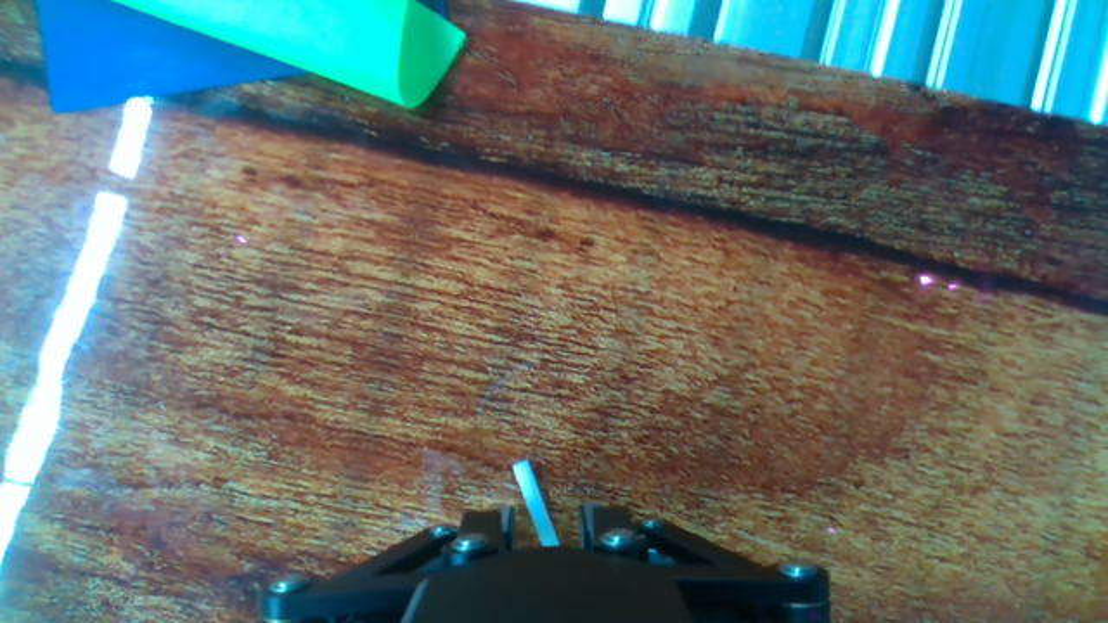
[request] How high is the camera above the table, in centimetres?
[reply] It's 27.2 centimetres up.
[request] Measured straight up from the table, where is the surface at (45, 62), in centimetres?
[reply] It's 0.0 centimetres up.
